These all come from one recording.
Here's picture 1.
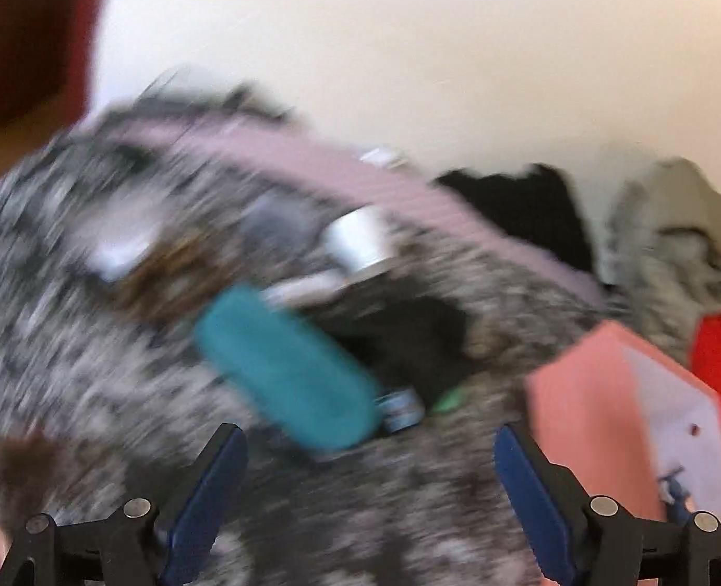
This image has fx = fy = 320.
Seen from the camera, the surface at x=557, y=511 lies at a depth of 5.4 cm.
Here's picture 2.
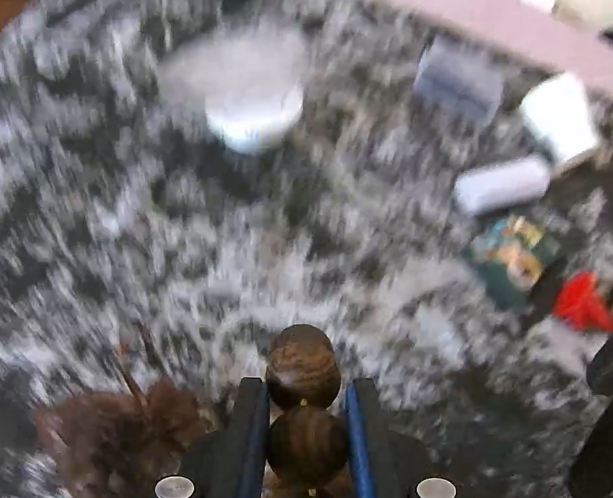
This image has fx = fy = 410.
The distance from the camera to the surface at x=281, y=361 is 11.6 cm.
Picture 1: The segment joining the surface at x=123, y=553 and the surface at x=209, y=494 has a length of 3.3 cm.
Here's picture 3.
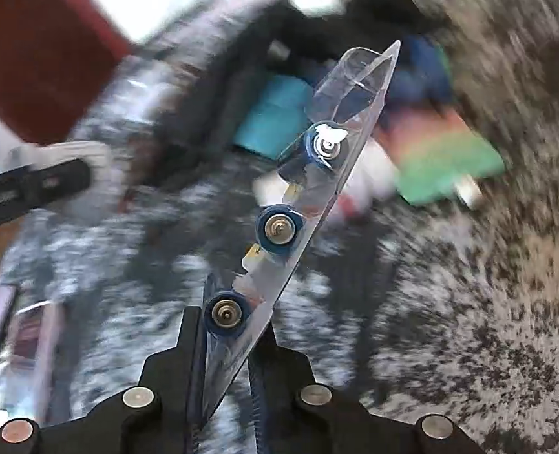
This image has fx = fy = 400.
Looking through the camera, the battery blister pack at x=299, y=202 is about 10.7 cm away.
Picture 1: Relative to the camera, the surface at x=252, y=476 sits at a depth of 22.6 cm.
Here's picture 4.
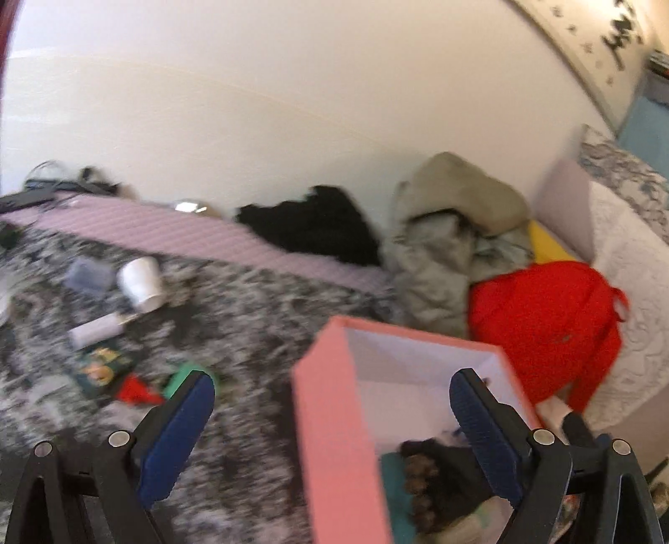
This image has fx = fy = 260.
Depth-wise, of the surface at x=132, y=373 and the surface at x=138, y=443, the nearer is the surface at x=138, y=443.
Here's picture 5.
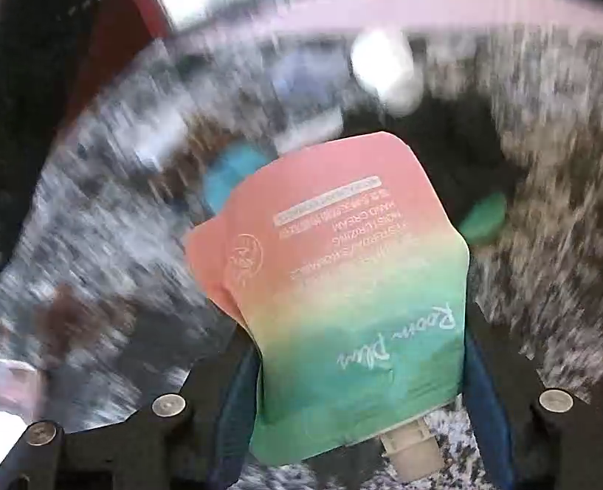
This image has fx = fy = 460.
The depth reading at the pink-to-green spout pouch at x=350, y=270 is 9.9 cm.
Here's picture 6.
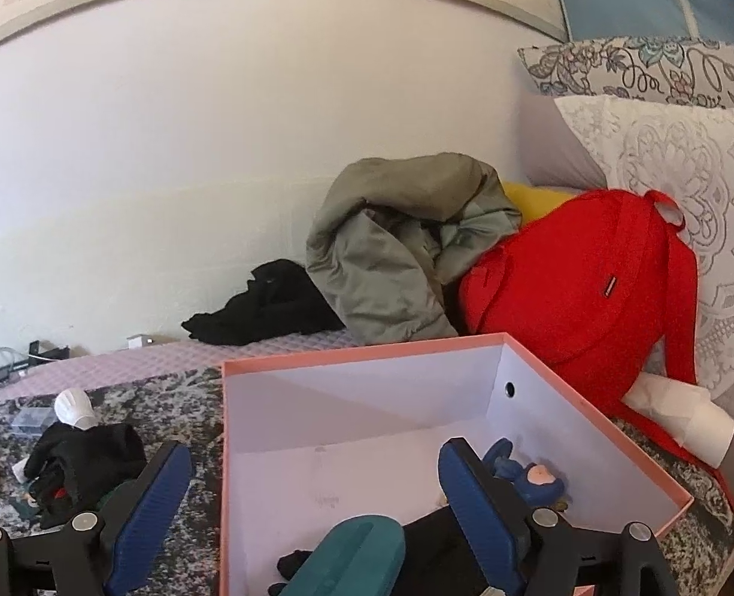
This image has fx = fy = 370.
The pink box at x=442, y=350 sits 42.4 cm from the camera.
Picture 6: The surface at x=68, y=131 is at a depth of 54.8 cm.
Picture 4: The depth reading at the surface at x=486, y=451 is 6.1 cm.
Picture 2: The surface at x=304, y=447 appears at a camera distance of 9.9 cm.
